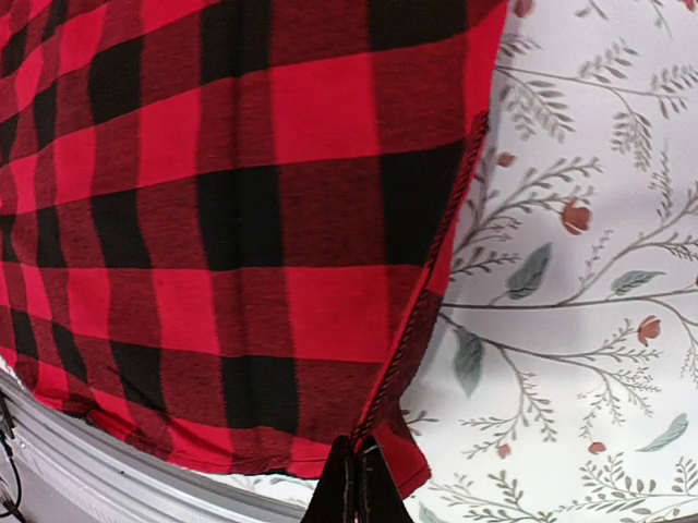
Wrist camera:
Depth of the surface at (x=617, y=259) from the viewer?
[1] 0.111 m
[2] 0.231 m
1
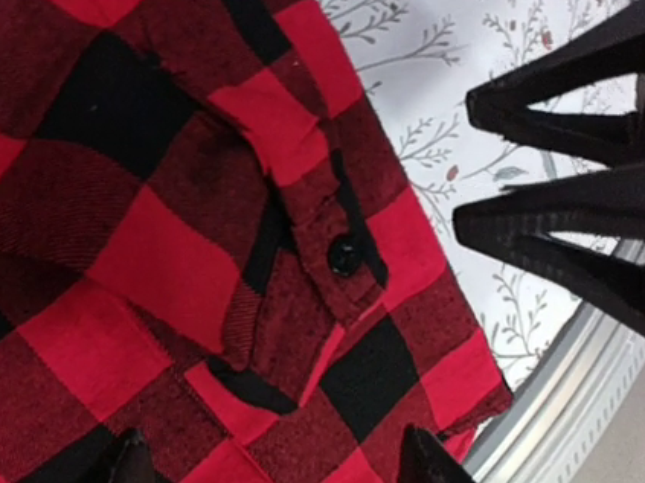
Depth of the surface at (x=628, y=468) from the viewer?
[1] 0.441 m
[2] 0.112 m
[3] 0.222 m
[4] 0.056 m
1
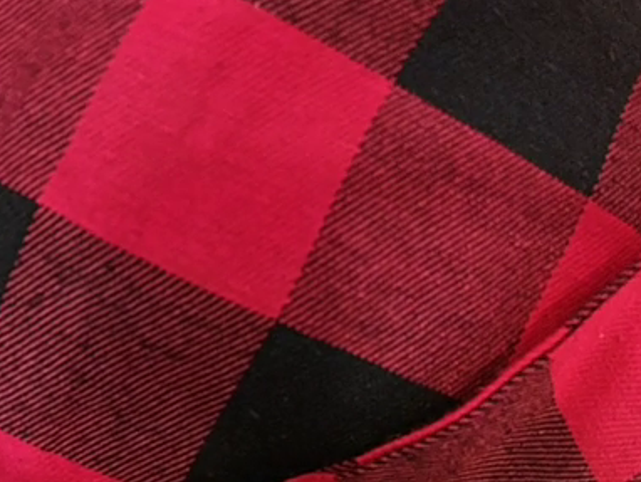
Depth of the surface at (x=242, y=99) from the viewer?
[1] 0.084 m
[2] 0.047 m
1
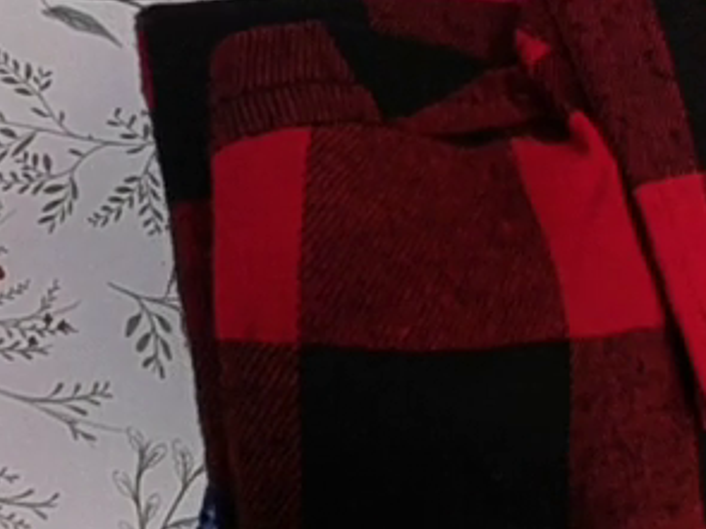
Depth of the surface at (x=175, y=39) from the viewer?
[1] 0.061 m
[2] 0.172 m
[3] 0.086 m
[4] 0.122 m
4
